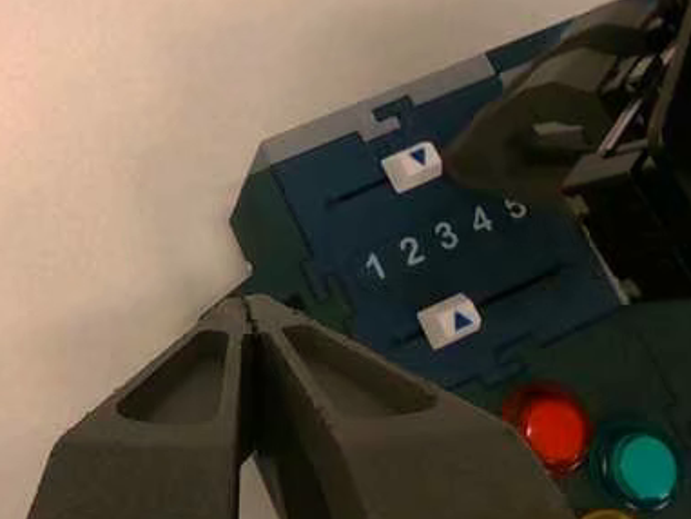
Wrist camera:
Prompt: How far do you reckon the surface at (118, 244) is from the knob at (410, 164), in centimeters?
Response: 14.3 cm

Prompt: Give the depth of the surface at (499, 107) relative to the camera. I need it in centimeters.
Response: 25.7 cm

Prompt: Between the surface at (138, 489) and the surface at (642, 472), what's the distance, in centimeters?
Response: 25.7 cm

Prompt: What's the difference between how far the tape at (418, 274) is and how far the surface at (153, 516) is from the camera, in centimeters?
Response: Not visible

